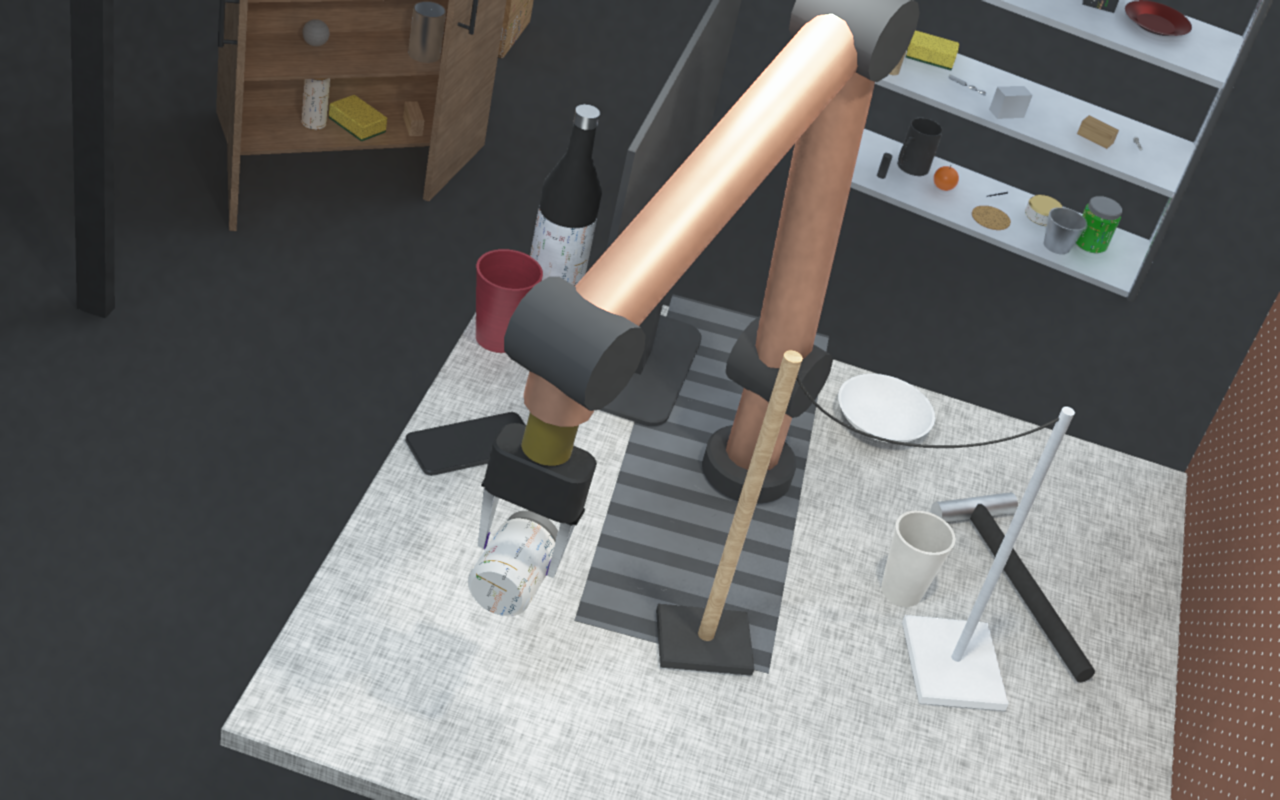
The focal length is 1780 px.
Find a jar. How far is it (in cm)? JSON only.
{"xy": [513, 564], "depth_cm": 170.8}
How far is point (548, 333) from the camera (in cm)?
155.4
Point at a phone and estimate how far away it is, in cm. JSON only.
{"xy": [457, 443], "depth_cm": 213.7}
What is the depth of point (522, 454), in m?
1.656
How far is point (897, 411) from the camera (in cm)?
234.8
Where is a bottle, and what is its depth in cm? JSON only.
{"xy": [569, 205], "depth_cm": 224.7}
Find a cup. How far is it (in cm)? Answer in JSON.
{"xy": [915, 556], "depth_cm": 201.6}
